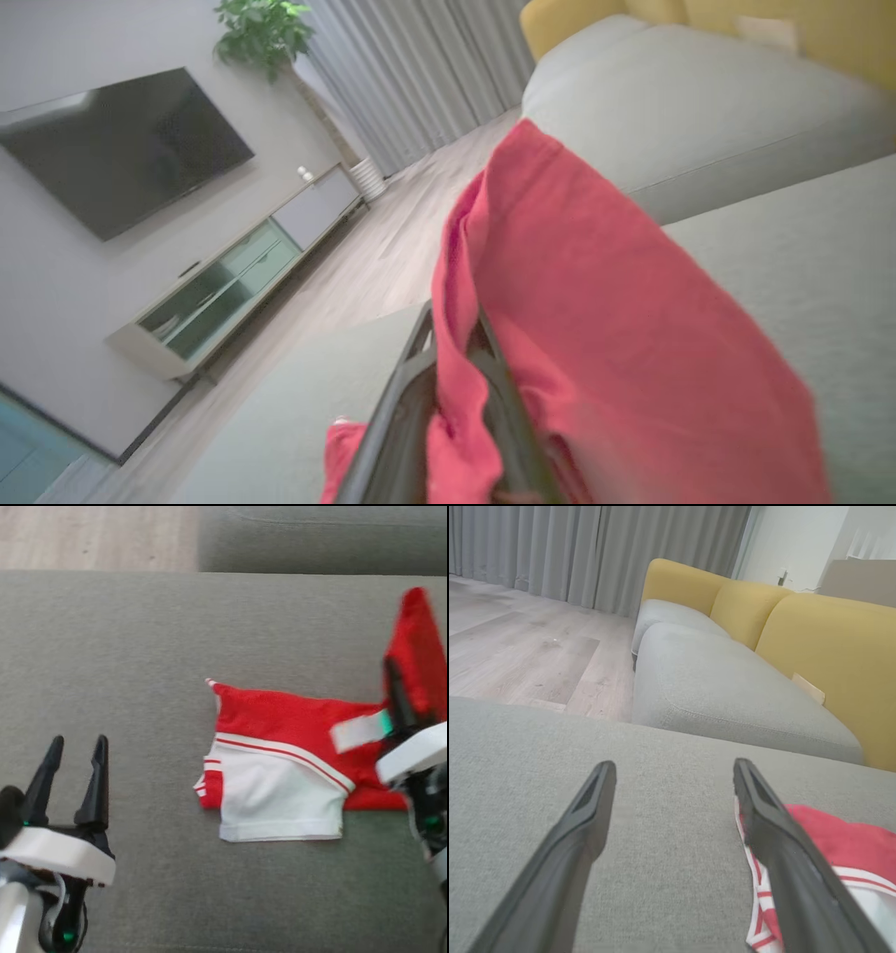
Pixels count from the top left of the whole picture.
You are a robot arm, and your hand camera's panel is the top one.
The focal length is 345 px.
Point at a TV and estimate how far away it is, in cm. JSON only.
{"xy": [119, 148], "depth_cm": 188.2}
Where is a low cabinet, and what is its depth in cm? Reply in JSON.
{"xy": [231, 294], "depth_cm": 200.7}
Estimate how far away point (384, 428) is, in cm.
6.6
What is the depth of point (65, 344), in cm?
155.2
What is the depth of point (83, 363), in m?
1.588
